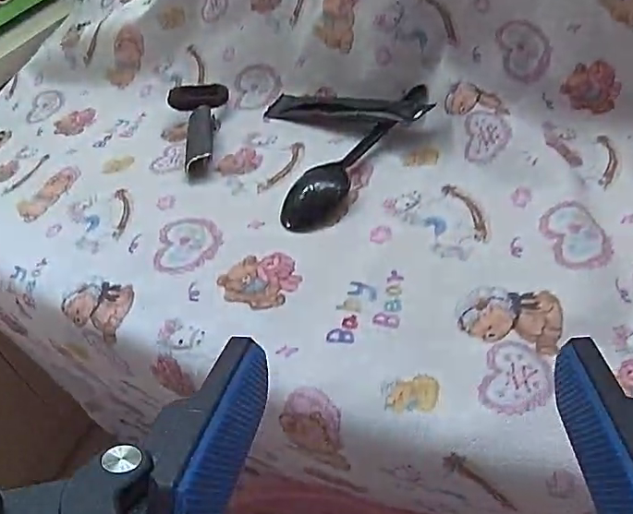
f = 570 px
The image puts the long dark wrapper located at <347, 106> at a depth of 0.289m.
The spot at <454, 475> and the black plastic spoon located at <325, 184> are 0.138m apart.
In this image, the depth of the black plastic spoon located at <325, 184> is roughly 0.251m.
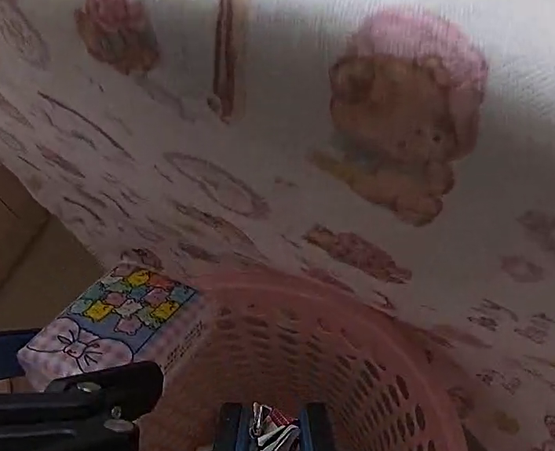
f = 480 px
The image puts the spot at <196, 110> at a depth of 0.100m.
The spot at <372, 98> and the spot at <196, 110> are 0.044m apart.
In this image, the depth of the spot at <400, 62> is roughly 0.065m.
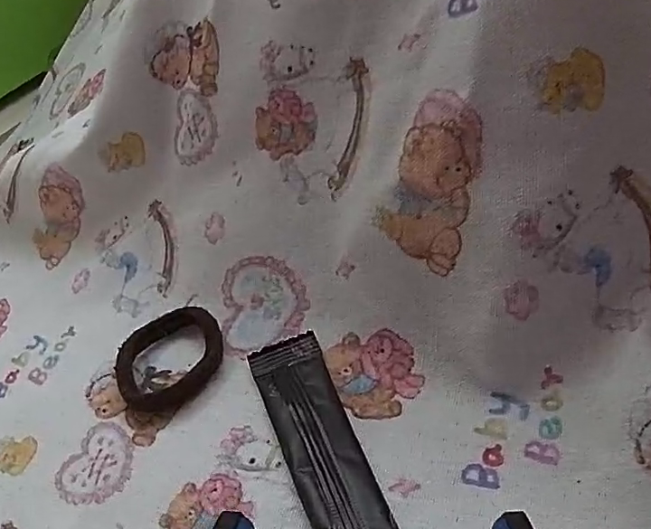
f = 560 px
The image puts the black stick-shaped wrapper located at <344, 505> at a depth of 0.123m.
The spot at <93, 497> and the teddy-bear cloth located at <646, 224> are 0.167m apart.
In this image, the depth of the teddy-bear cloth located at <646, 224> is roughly 0.127m.
